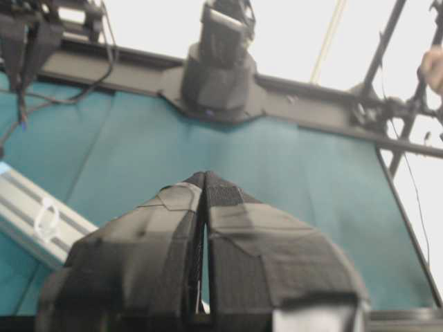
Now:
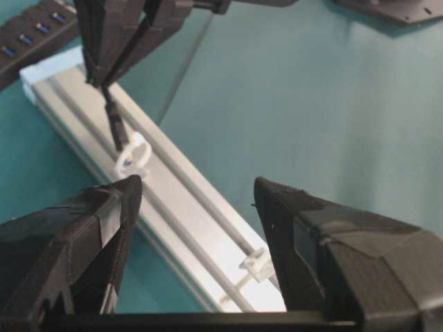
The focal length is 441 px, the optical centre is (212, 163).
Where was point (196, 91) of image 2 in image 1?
[89, 182]
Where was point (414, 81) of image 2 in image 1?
[243, 157]
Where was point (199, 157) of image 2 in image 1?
[95, 221]
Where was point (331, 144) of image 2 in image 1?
hidden
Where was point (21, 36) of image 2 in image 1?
out of view
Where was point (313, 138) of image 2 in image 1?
hidden
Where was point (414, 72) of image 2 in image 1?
[242, 151]
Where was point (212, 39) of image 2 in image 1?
[98, 149]
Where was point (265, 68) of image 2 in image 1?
[137, 162]
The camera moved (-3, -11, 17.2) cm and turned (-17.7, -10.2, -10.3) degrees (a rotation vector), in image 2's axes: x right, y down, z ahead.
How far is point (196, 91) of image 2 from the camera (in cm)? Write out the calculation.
Match in image 1: (89, 182)
Lens distortion: small
Corrected for the turn = (89, 182) rotated by (17.7, 10.2, 10.3) degrees = (178, 29)
Parallax in y = 29 - 91 = -62 px
Pixels from centre = 29 - 163 = -134 px
Depth = (focal length * move down - pixels from centre * move ahead) / parallax = (441 * (-11) - (-134) * 17.2) / (-62) = (-4851 - (-2304.8)) / (-62) = -2546.2 / (-62) = 41.1 cm
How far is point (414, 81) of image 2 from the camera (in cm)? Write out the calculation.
Match in image 1: (243, 157)
Lens distortion: small
Corrected for the turn = (243, 157) rotated by (17.7, 10.2, 10.3) degrees = (341, 27)
Parallax in x = 341 - 414 = -73 px
Pixels from centre = 341 - 212 = 129 px
Depth = (focal length * move right - pixels from centre * move ahead) / parallax = (441 * (-3) - 129 * 17.2) / (-73) = (-1323 - 2218.8) / (-73) = -3541.8 / (-73) = 48.5 cm
